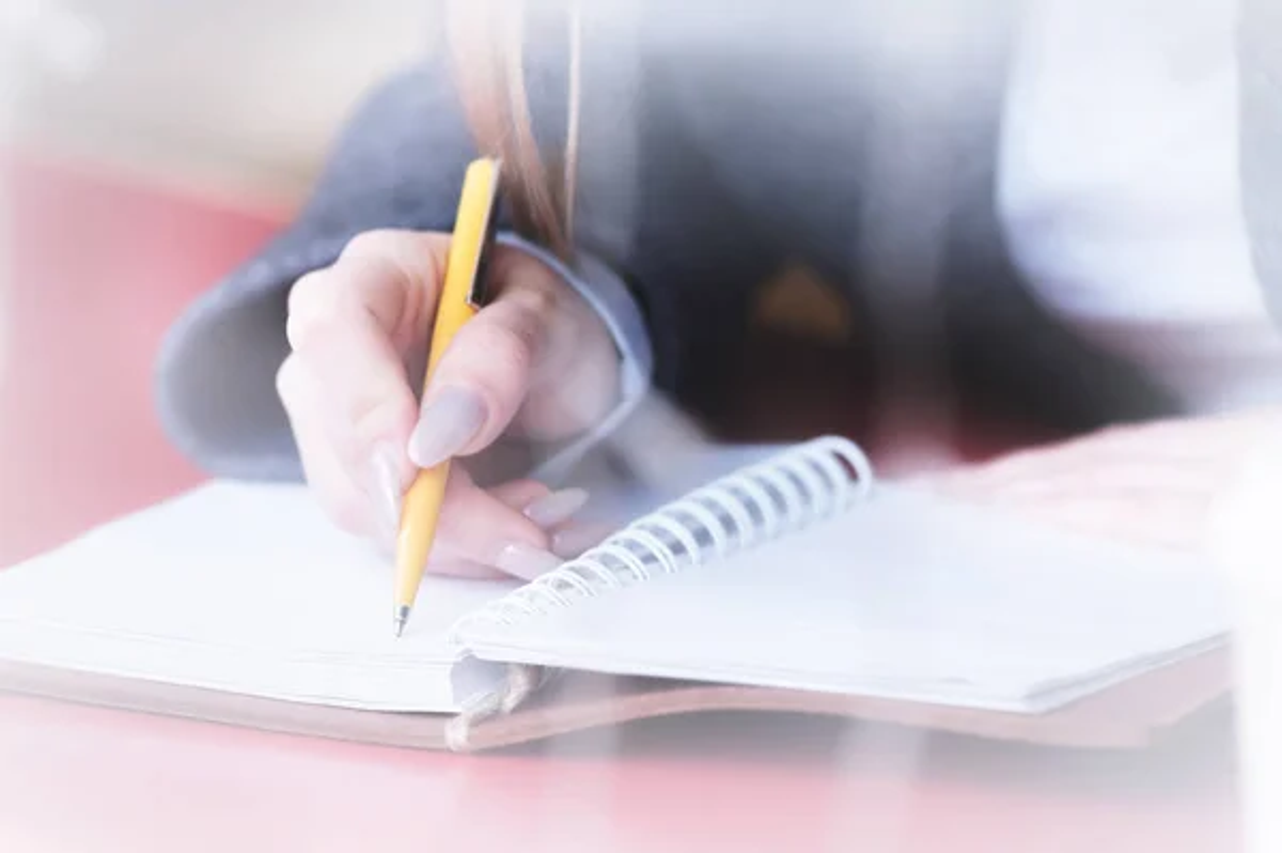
1. Looking at this picture, how long is the yellow pen @ (445,330) (cm)? Digits only.
13.5
2. How wide is the metal spiral binding @ (701,526) from the gripper's point of view (cm)? Digits only.
1.8
3. For real, which is bigger: the notebook page @ (894,610) or the pen clip @ (486,249)?
notebook page
